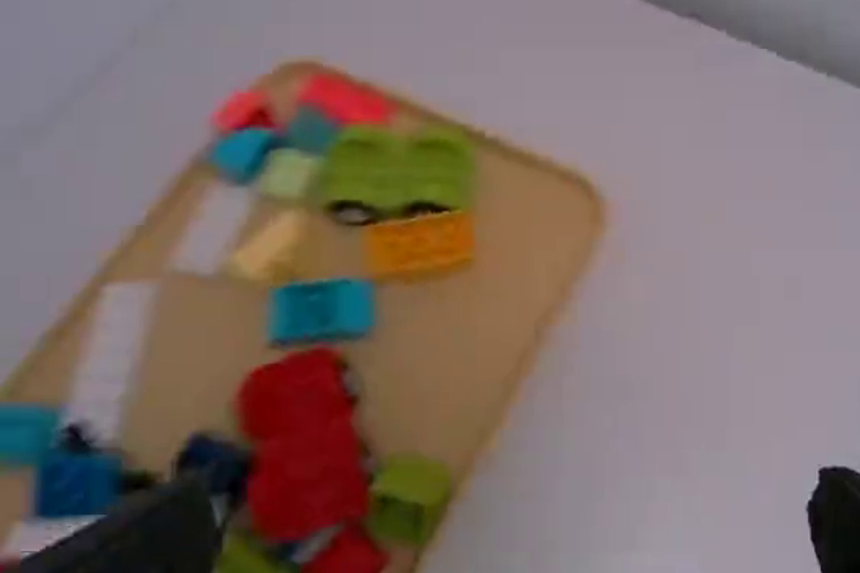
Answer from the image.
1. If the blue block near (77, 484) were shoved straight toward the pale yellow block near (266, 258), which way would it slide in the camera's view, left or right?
right
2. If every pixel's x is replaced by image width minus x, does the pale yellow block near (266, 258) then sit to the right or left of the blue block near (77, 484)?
left
